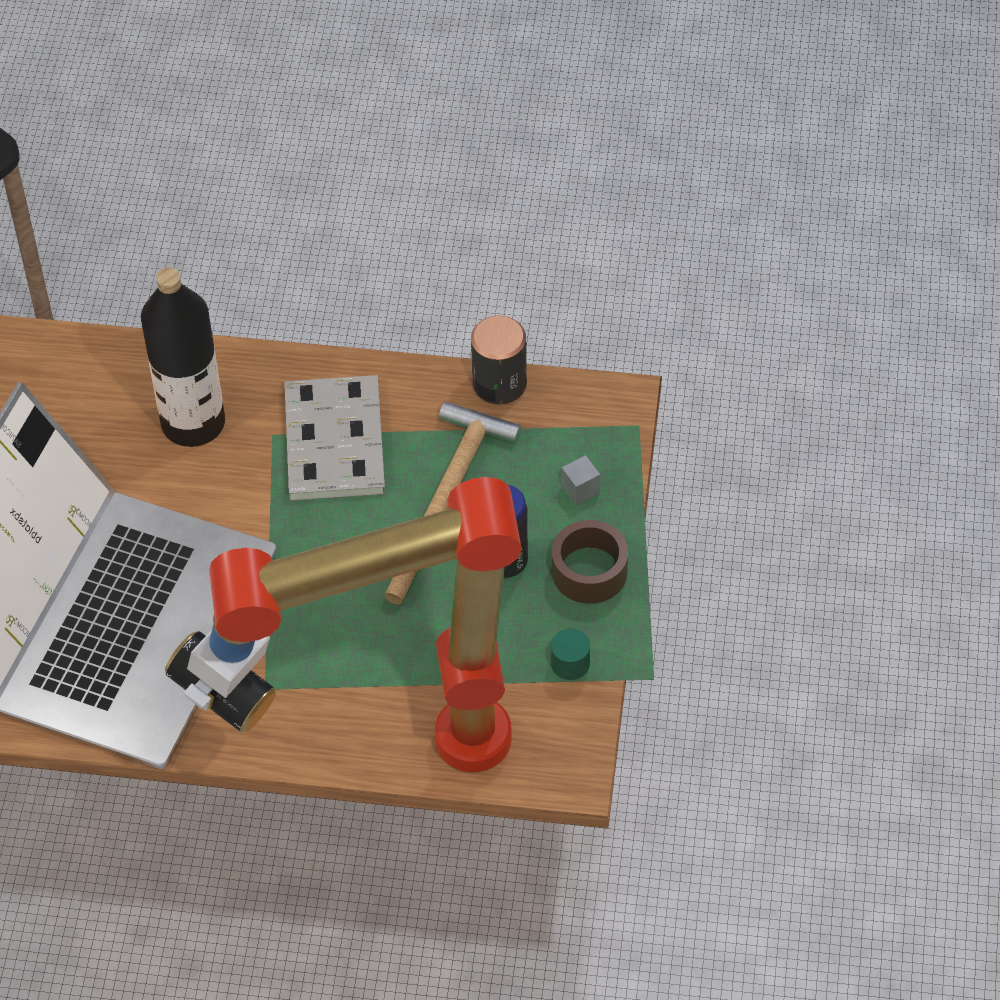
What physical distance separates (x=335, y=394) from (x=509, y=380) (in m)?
0.240

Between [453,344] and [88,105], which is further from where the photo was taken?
[88,105]

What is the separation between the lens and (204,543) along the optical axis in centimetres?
387.1

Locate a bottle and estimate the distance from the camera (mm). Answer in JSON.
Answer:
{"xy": [182, 362], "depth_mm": 3821}

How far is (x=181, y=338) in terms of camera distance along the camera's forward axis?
148.93 inches

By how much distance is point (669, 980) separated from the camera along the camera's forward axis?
4.260m

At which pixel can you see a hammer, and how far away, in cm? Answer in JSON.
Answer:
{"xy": [457, 468], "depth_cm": 391.7}

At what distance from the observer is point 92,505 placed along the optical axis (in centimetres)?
388.4

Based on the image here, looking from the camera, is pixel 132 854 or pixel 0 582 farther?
pixel 132 854

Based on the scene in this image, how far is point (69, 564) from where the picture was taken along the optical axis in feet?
12.624

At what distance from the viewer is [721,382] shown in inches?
191.70

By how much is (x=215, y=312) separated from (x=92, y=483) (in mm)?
1125

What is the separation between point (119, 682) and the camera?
375.1cm

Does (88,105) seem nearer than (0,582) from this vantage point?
No

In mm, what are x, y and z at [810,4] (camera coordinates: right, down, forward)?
(565, -901, 5350)

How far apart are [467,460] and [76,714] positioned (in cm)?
62.4

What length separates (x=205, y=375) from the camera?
3867 millimetres

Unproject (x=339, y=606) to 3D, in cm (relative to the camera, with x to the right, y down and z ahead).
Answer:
(-20.9, 13.9, 382.7)

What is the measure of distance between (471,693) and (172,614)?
48.3 cm
